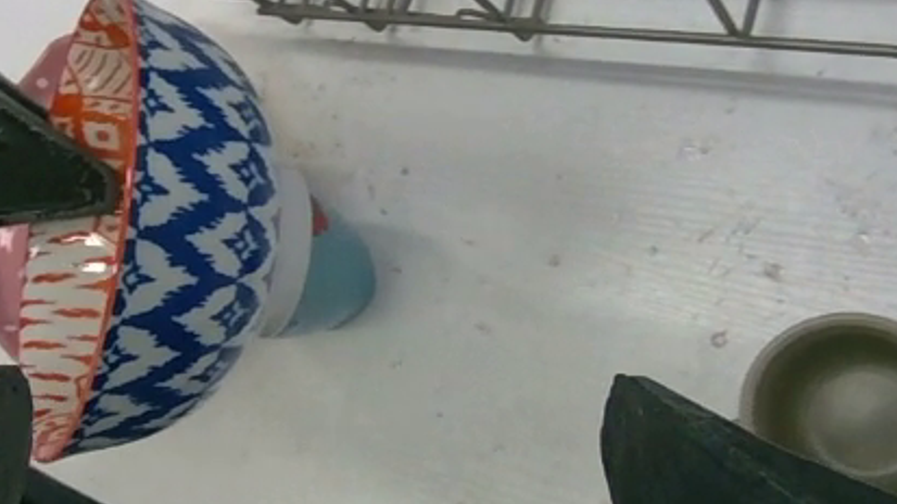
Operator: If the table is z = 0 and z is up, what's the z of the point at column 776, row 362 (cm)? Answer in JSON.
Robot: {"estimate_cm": 5}
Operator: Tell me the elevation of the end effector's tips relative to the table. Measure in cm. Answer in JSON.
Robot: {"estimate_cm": 28}
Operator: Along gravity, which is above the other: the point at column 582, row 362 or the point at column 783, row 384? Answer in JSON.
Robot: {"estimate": "point at column 783, row 384"}
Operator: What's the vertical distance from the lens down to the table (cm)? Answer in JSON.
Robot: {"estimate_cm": 40}
